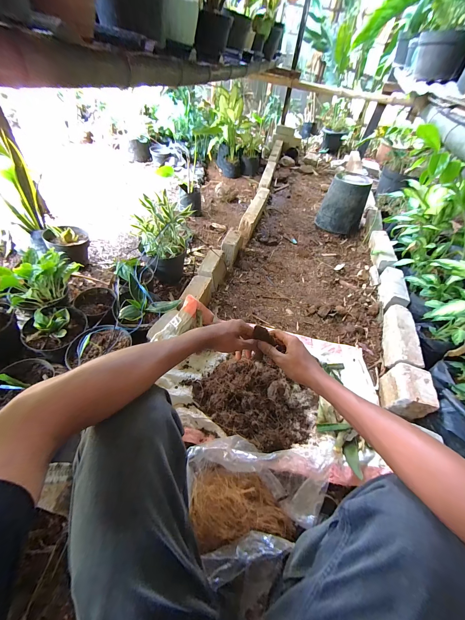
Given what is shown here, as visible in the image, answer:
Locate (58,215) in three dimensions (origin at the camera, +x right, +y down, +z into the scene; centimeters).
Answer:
(-110.9, -60.2, 149.5)

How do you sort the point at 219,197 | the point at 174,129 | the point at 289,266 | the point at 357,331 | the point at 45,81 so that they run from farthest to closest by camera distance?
1. the point at 174,129
2. the point at 219,197
3. the point at 289,266
4. the point at 357,331
5. the point at 45,81

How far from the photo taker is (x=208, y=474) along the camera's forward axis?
595 mm

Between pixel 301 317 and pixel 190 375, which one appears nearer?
pixel 190 375

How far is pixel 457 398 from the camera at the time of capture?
0.711 m

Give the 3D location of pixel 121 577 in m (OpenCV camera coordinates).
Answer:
(-0.121, 0.291, 0.255)

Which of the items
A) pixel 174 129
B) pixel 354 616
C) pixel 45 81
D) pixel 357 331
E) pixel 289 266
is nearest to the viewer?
pixel 354 616

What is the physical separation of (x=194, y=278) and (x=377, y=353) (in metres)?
0.835

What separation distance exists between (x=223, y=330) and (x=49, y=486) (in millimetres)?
456

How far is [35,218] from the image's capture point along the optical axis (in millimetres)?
1066

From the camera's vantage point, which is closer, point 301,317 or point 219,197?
point 301,317

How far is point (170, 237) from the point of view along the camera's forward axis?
103.7 centimetres

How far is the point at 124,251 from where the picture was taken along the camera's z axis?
1316 millimetres

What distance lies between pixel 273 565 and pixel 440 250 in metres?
1.284

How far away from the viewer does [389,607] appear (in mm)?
230

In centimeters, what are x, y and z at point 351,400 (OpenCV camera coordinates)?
(17.1, 12.9, 33.6)

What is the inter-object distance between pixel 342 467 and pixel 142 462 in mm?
641

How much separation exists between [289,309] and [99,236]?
117.3 cm

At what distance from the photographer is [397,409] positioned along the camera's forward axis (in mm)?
768

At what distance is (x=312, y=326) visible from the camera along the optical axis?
1.071m

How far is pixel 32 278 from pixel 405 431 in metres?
1.020

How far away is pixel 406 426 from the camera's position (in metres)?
0.280

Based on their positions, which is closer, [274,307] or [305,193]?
[274,307]
